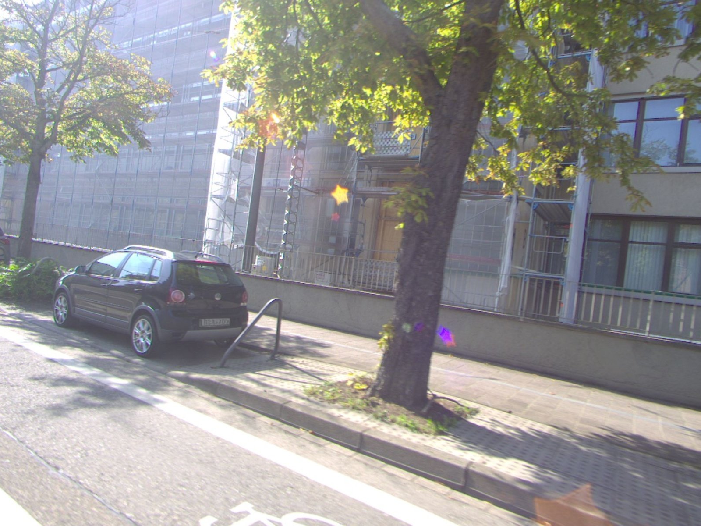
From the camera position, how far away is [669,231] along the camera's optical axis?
46.6ft

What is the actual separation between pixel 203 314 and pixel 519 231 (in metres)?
10.4

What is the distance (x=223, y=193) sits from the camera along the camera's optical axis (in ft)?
63.8

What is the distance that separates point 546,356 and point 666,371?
181 cm

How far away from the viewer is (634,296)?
47.0 feet

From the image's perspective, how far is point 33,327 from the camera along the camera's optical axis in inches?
303

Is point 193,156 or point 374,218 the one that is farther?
point 193,156

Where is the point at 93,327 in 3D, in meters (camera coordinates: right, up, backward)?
(-4.64, -1.13, -8.12)

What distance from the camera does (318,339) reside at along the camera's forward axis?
28.7ft

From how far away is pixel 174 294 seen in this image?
630 centimetres

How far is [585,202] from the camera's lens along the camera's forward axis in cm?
1327

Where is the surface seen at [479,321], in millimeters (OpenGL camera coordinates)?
(2533, -1105, -8332)

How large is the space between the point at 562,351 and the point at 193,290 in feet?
20.4

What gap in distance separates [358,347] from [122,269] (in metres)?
4.27

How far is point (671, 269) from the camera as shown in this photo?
1416 centimetres

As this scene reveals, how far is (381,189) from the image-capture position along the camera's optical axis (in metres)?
15.2

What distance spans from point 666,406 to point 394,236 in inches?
437

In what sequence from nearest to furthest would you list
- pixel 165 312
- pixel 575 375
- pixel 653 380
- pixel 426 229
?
1. pixel 426 229
2. pixel 165 312
3. pixel 653 380
4. pixel 575 375

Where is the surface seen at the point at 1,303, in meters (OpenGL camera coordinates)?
(-6.88, -0.77, -8.94)

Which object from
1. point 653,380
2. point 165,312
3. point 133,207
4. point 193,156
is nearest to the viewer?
point 165,312

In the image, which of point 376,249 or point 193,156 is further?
point 193,156

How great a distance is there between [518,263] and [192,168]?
1995cm

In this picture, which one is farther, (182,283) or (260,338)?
(260,338)
